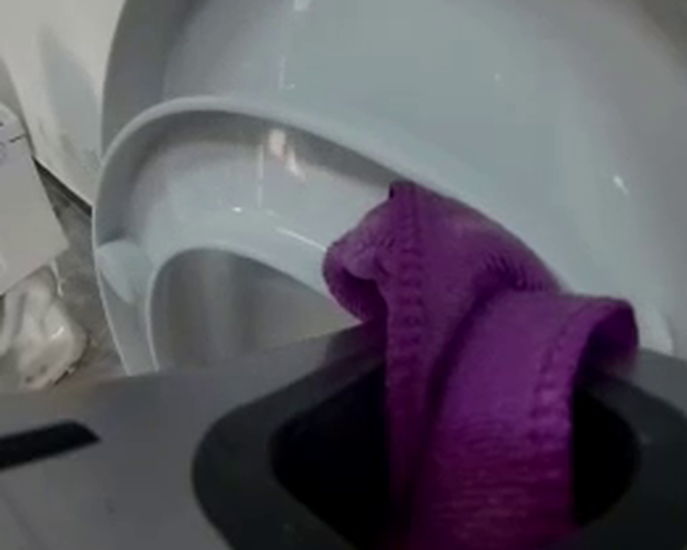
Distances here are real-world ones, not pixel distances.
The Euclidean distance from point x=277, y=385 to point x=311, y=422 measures 1 centimetre.
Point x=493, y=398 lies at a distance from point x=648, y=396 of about 3 centimetres.
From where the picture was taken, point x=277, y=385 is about 9 centimetres away.
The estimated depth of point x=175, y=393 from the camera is 8 centimetres.
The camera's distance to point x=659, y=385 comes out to 7 centimetres.
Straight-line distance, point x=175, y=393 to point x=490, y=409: 6 centimetres.
